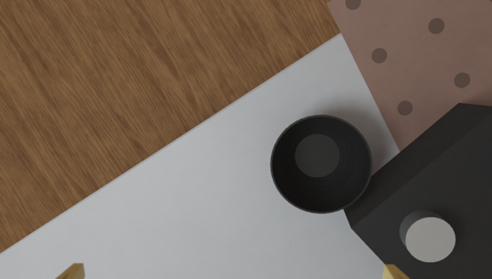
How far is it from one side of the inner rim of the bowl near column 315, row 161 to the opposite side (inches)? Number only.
3
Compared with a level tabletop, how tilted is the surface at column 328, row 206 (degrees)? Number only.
82
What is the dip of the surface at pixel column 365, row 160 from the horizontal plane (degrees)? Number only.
79
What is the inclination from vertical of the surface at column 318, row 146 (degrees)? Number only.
90
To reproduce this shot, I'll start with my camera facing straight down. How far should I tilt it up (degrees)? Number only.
11
